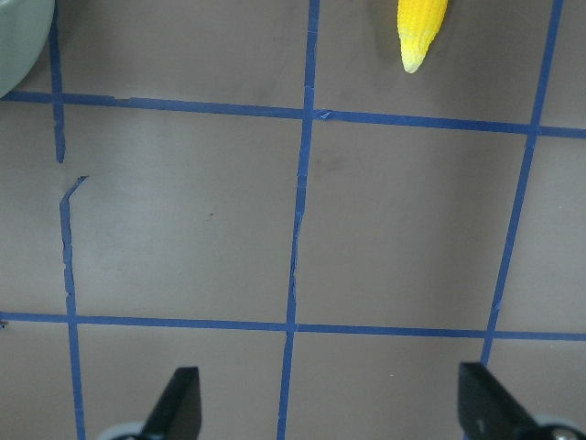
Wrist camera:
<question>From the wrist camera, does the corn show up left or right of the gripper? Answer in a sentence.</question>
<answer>In this image, the corn sits on the gripper's right.</answer>
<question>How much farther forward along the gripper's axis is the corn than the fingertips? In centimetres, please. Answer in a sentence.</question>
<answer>The corn lies ahead of the gripper tips, along the gripper axis, by 23.7 cm.</answer>
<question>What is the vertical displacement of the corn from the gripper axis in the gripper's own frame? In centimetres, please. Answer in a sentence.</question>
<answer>In the tool frame, the up-or-down offset from the tool line to the corn is 21.3 cm up.</answer>
